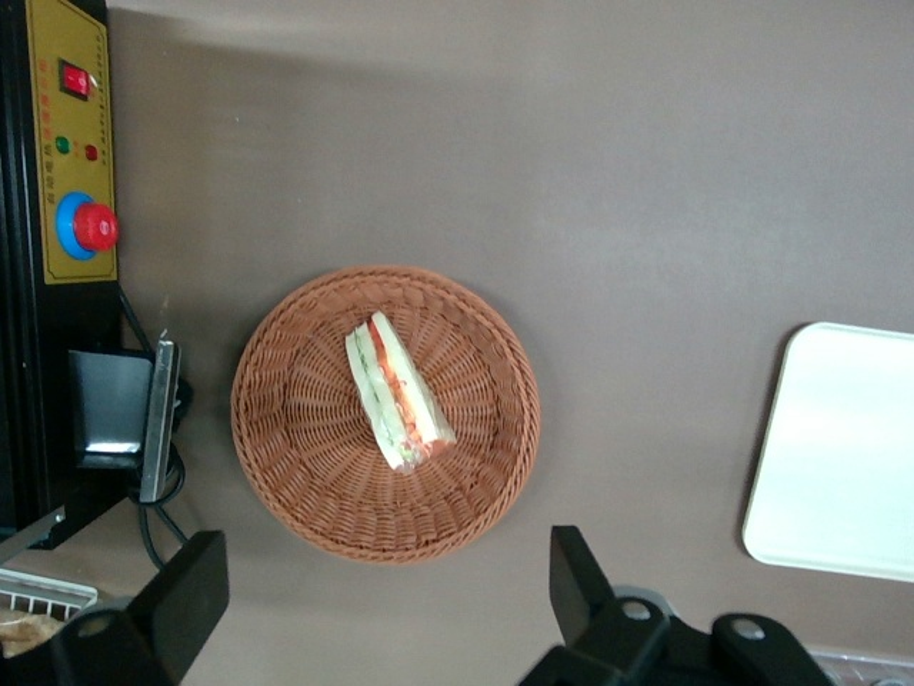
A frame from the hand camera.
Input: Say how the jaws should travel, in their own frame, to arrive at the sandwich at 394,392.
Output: left by 43 mm / down by 36 mm / forward by 312 mm
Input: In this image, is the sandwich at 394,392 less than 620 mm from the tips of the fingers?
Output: yes
